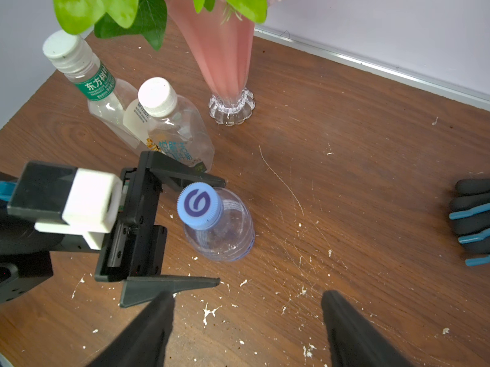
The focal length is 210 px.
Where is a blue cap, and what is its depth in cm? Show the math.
Pixel: (199, 201)
Opposite edges: (188, 225), (211, 186)
Span in pixels = √((211 - 188)² + (225 - 186)²) = 45 px
True span ≈ 3.4 cm
Depth = focal length · true span / span in pixels = 210 · 3.4 / 45 = 15.9 cm
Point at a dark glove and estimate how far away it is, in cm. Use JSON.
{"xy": [479, 192], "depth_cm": 32.8}
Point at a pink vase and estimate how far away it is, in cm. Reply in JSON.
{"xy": [219, 39], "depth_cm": 23.9}
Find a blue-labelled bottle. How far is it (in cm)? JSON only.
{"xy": [213, 212], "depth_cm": 16.3}
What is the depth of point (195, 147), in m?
0.307
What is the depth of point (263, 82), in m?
0.453
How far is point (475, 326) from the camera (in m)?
0.283
